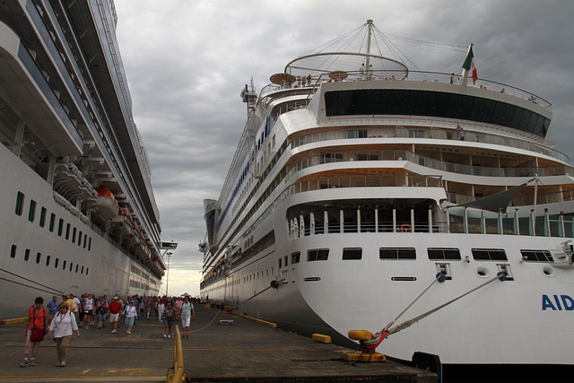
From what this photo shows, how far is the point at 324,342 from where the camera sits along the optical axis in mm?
14719

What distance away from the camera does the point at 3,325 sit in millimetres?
15945

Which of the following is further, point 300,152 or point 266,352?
point 300,152

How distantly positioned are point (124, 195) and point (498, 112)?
26.5m

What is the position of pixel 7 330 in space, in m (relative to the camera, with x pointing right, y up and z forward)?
(-8.42, -4.19, 14.62)

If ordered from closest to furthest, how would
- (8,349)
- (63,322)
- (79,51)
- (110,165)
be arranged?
(63,322), (8,349), (79,51), (110,165)

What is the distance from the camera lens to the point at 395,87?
813 inches

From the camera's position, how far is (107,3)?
1142 inches

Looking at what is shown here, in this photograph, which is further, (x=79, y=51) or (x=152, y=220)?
(x=152, y=220)

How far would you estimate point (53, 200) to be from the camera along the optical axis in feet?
69.4

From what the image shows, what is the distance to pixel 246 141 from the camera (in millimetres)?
39812

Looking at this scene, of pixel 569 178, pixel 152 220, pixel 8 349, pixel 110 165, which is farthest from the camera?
pixel 152 220

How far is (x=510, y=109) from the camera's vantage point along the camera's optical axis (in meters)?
21.7

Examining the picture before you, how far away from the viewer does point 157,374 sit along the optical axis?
8.71 m

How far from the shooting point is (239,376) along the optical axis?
28.5ft

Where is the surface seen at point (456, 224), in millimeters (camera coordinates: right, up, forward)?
(5697, -1118, 16344)

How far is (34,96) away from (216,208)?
55.4 m

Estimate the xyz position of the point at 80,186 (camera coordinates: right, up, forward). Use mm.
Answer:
(-10729, 279, 25172)

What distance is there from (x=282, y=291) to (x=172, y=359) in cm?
884

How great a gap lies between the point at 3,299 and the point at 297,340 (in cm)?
985

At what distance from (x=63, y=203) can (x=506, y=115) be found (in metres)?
20.9

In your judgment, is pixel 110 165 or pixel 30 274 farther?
pixel 110 165

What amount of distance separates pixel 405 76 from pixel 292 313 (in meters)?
12.5
